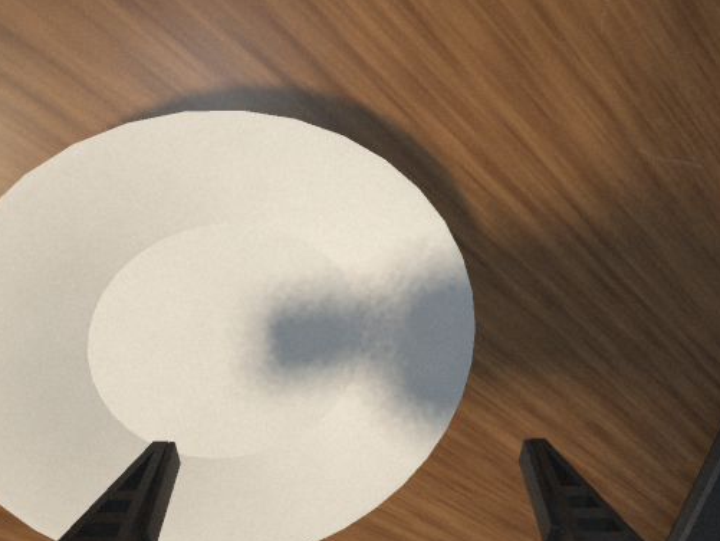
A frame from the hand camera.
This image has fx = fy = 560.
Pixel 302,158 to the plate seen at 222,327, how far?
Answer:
About 5.8 cm.
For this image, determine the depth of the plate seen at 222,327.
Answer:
About 16.4 cm.
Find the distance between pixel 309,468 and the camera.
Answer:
About 18.6 cm.
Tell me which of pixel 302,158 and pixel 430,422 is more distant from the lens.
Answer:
Pixel 430,422.
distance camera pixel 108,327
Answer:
About 15.5 cm.
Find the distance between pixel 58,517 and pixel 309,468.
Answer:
About 7.5 cm.
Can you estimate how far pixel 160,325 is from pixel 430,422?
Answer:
About 9.0 cm.
